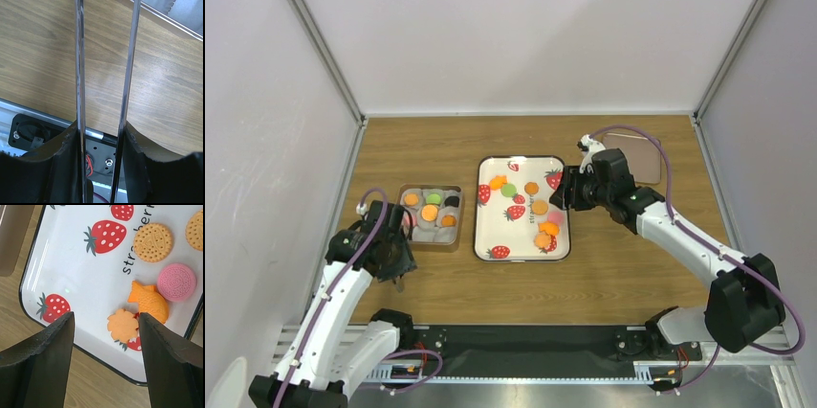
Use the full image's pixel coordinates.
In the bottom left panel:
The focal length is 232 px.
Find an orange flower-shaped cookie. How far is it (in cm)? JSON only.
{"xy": [123, 325], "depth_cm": 28.9}
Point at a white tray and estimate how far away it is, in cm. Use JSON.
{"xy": [74, 264], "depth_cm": 34.1}
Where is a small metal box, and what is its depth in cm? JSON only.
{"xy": [15, 223], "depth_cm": 36.4}
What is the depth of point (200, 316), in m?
0.263
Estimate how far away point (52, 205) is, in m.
0.352
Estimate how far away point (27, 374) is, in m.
0.065
